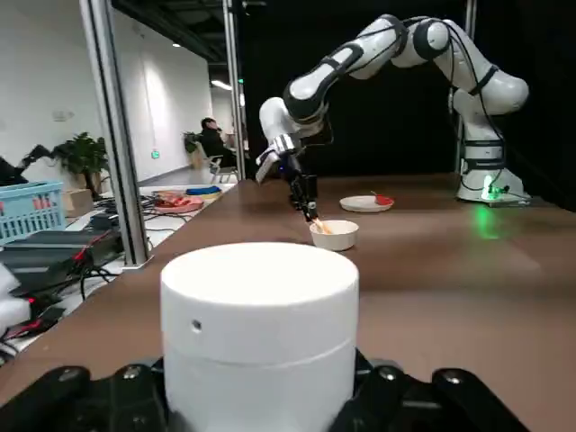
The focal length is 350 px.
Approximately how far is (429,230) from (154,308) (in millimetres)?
693

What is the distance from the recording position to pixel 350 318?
95 mm

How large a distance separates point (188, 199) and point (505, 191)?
1145mm

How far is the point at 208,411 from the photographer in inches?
3.39

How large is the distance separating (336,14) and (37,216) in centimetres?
154.5

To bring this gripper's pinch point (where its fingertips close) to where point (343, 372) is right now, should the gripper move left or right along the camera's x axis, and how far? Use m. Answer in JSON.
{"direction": "right", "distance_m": 0.023}

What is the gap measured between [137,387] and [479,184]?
1.28 metres

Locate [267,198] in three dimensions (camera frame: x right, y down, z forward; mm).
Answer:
(-89, -92, 1432)

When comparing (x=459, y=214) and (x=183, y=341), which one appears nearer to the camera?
(x=183, y=341)

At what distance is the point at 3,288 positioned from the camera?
1.824ft

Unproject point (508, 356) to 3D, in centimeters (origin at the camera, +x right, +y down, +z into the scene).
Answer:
(27.1, 16.9, 43.0)

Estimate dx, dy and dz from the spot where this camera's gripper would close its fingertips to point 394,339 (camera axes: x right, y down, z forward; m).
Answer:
(0.152, 0.112, 0.320)

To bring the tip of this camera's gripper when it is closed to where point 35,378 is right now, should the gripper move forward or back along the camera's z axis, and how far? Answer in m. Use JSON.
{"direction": "forward", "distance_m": 0.281}

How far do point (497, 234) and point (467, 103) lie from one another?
0.52 m

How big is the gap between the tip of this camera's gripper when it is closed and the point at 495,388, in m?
0.35

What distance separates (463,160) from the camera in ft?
3.98

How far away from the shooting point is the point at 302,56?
1.76m

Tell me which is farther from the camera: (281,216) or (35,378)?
(281,216)

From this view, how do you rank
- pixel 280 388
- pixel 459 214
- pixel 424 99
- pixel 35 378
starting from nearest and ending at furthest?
pixel 280 388 → pixel 35 378 → pixel 459 214 → pixel 424 99

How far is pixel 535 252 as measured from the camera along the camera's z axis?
740mm

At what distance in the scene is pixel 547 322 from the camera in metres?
0.49

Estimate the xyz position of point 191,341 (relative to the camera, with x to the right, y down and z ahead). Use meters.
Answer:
(-0.024, 0.029, 0.084)

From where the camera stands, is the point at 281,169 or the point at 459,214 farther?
the point at 459,214

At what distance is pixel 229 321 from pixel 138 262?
0.77m

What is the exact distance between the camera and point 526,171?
45.54 inches

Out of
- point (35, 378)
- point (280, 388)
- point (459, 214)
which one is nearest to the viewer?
point (280, 388)

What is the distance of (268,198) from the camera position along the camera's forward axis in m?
1.43
